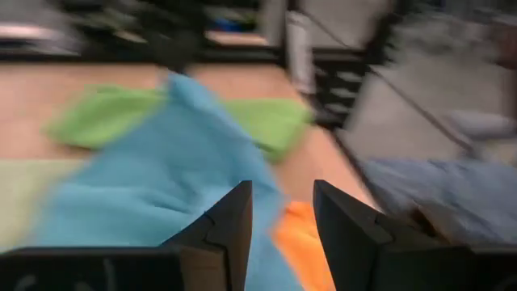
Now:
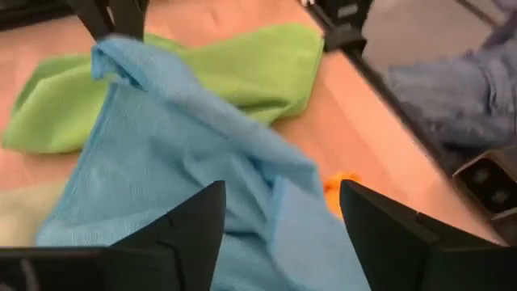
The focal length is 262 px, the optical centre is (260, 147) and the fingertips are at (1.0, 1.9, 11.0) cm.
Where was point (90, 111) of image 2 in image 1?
[118, 124]
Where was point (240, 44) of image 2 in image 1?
[245, 105]
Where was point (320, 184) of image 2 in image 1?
[283, 207]
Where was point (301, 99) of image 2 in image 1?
[282, 150]
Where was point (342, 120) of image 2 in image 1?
[312, 173]
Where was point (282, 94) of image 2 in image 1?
[270, 143]
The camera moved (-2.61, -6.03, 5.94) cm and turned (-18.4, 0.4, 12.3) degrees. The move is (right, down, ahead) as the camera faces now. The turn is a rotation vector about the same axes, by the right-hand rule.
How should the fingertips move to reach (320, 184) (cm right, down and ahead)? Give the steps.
In image 1: (283, 207)
Lens distortion: small
With the camera's turn undone = (283, 207) rotated by (18.4, -0.4, -12.3) degrees = (284, 116)
Shift in y = 116 - 184 = -68 px
Pixels from centre = 116 - 147 = -31 px
Depth = (focal length × move down - pixels from centre × move ahead) / shift = (262 × (-6.03) - (-31) × 5.94) / (-68) = (-1579.86 - (-184.14)) / (-68) = -1395.72 / (-68) = 20.5 cm
Right of the camera = (x - centre x) × depth / focal length = (320 - 260) × 20.5 / 262 = 4.7 cm
Down from the camera = (y - centre y) × depth / focal length = (184 - 147) × 20.5 / 262 = 2.9 cm
From the fingertips = (right, down, depth) - fingertips = (4.7, 2.9, 20.5) - (1.0, 1.9, 11.0) = (3.7, 1.0, 9.5) cm
Would closing now pinch that exact spot? no
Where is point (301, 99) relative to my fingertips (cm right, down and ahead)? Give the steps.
In image 1: (282, 150)
Lens distortion: small
With the camera's turn undone = (282, 150) rotated by (18.4, -0.4, -12.3) degrees = (272, 59)
Shift in y = 59 - 99 = -40 px
Pixels from centre = 59 - 147 = -88 px
Depth = (focal length × move down - pixels from centre × move ahead) / shift = (262 × (-6.03) - (-88) × 5.94) / (-40) = (-1579.86 - (-522.72)) / (-40) = -1057.14 / (-40) = 26.4 cm
Right of the camera = (x - centre x) × depth / focal length = (301 - 260) × 26.4 / 262 = 4.1 cm
Down from the camera = (y - centre y) × depth / focal length = (99 - 147) × 26.4 / 262 = -4.8 cm
From the fingertips = (right, down, depth) - fingertips = (4.1, -4.8, 26.4) - (1.0, 1.9, 11.0) = (3.1, -6.7, 15.4) cm
Would closing now pinch that exact spot? no
